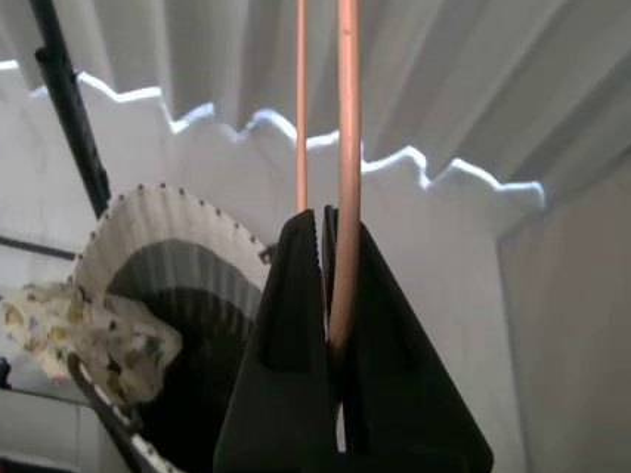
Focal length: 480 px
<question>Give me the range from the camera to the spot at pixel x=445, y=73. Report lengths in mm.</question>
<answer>1212 millimetres</answer>
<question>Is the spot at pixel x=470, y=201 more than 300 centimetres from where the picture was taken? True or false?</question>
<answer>False</answer>
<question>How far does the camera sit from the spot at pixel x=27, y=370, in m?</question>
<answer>0.999 metres</answer>
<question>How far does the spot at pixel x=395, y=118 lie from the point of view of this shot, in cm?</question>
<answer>135.5 centimetres</answer>
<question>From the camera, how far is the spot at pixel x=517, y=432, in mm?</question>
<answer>1192 millimetres</answer>
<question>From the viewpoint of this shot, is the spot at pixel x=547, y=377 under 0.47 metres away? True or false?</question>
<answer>False</answer>
